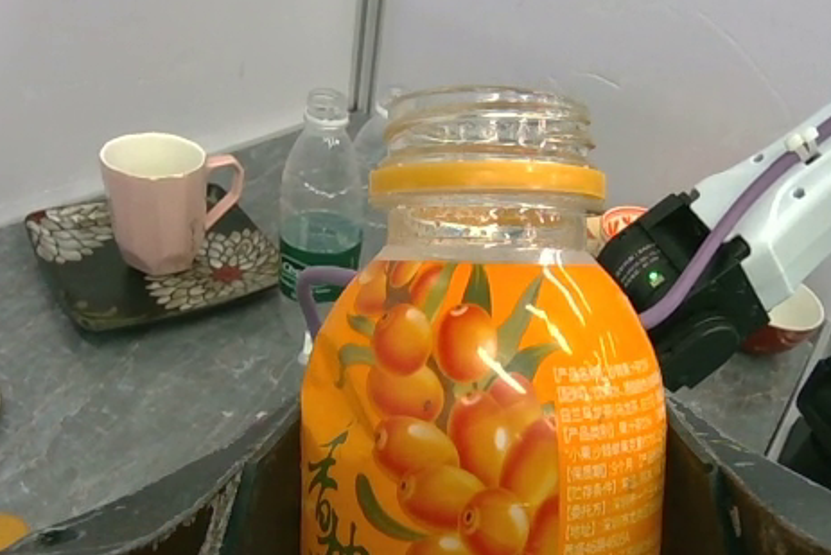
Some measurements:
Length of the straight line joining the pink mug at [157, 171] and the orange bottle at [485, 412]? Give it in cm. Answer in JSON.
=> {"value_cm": 61.8}
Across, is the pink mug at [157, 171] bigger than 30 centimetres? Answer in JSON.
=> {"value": false}
